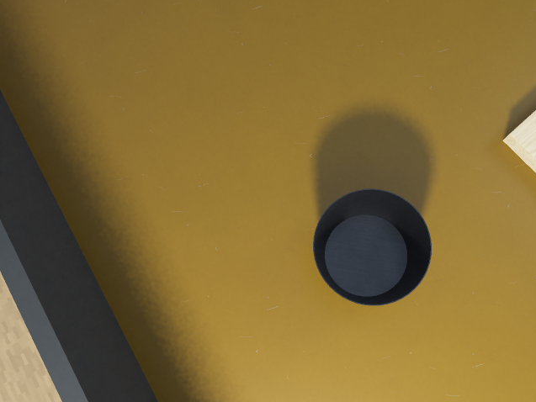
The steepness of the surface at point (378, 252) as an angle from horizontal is 0°.
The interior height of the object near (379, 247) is 3.1 inches.
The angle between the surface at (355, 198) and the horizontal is 81°.
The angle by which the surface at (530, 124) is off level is 0°.
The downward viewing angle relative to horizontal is 78°.
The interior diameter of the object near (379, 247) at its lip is 5.0 inches.
